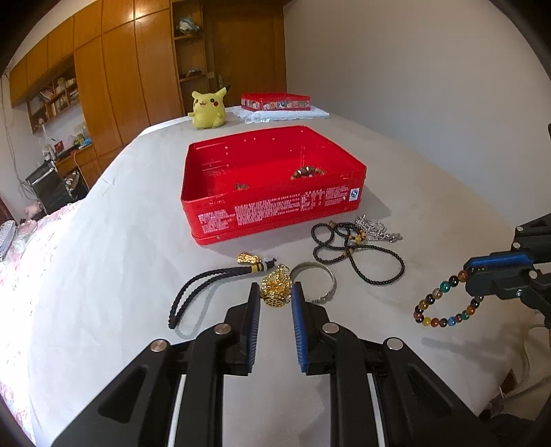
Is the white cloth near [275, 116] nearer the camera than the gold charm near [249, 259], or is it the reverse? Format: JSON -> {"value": "gold charm"}
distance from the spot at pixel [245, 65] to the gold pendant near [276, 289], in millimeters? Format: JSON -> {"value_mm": 2892}
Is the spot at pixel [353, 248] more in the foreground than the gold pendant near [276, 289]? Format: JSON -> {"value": false}
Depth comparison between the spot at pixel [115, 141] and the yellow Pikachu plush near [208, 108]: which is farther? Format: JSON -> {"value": "spot at pixel [115, 141]"}
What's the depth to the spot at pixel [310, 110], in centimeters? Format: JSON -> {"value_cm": 80.3}
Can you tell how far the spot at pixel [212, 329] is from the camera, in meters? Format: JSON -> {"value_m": 0.078}
